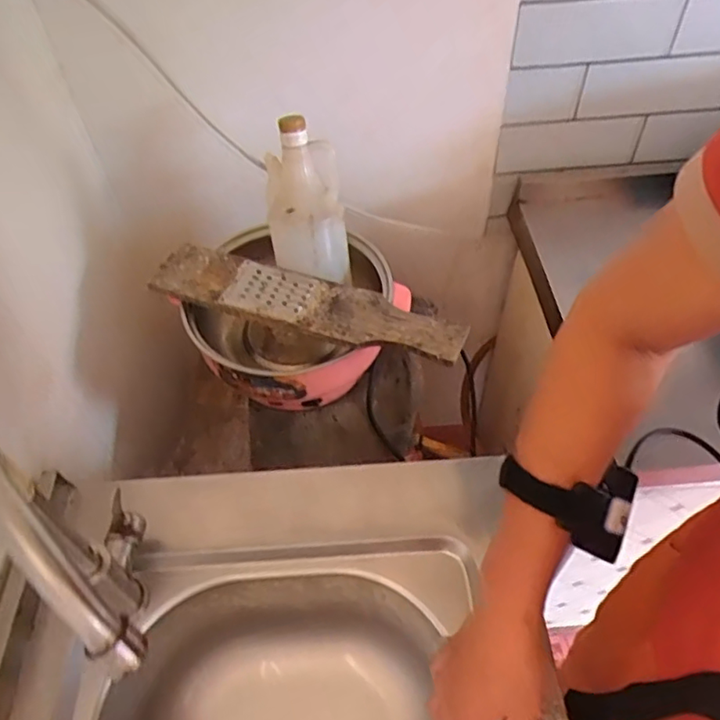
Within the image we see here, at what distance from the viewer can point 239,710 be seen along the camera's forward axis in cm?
61.8

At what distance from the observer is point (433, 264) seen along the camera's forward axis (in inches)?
37.58

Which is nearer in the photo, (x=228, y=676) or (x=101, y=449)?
(x=228, y=676)

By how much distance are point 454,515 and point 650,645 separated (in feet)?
0.68

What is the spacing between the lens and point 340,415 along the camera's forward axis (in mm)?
743

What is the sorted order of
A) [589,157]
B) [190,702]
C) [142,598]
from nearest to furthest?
[142,598] < [190,702] < [589,157]

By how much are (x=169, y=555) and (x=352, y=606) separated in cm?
19.3

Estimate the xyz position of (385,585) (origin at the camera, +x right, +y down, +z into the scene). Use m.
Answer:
(0.024, 0.210, 0.560)

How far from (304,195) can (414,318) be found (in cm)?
18.7

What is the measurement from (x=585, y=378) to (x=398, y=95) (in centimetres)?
57.6

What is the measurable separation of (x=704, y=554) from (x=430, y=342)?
1.000 feet

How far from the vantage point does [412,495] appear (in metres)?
0.59

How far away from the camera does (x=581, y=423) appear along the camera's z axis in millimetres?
400

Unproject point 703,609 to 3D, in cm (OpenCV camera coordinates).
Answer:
(20.2, 14.7, 35.3)

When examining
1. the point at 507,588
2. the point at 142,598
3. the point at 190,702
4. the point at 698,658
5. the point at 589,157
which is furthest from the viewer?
the point at 589,157

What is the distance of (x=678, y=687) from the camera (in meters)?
0.35

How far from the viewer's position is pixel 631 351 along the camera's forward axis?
390mm

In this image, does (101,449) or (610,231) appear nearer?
(101,449)

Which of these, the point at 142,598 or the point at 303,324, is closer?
the point at 142,598

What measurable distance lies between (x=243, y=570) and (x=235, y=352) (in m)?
0.27

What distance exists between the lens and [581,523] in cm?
44.5

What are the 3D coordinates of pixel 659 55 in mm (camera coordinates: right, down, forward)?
(378, -384, 758)

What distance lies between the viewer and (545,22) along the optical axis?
0.70 m
